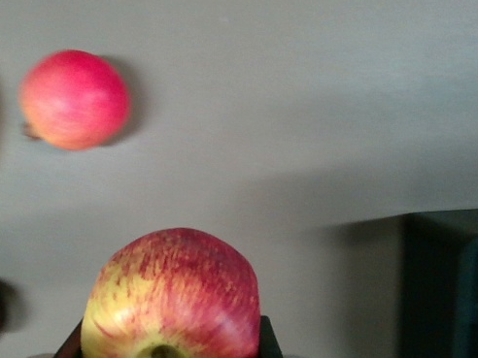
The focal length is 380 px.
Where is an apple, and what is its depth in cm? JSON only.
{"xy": [170, 329], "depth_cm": 11.7}
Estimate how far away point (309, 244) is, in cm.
34.7
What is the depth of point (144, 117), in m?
0.331
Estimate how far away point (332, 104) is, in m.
0.322
